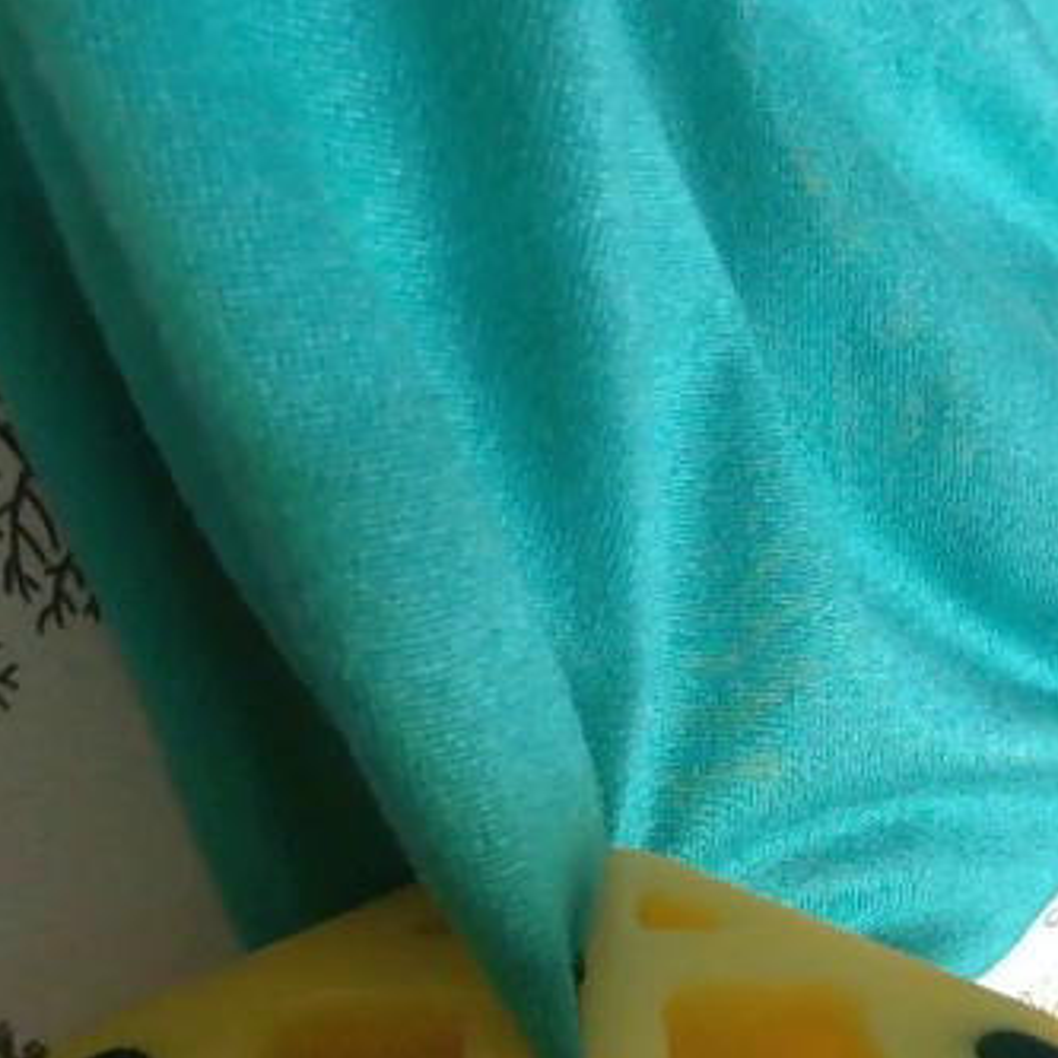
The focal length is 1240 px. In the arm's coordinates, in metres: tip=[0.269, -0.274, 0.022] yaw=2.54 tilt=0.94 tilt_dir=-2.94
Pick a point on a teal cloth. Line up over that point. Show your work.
Teal cloth: pixel (624, 262)
Spot straight below the gripper: (483, 891)
Gap right in the picture: about -0.003 m
Gap up in the picture: about 0.048 m
Picture right, in the arm's axes = (cos(yaw), sin(yaw)) = (cos(2.54), sin(2.54)) = (-0.824, 0.566)
Picture up, in the arm's axes = (-sin(yaw), cos(yaw)) = (-0.566, -0.824)
Move = gap right * picture right + gap up * picture up = -0.003 * (-0.824, 0.566) + 0.048 * (-0.566, -0.824) = (-0.025, -0.041) m
New position = tip + move = (0.269, -0.274) + (-0.025, -0.041) = (0.244, -0.315) m
Distance to move = sqrt((-0.025)^2 + (-0.041)^2) = 0.048 m
Lined up before moving (within 0.02 m)? 0.048 >= 0.02, so no
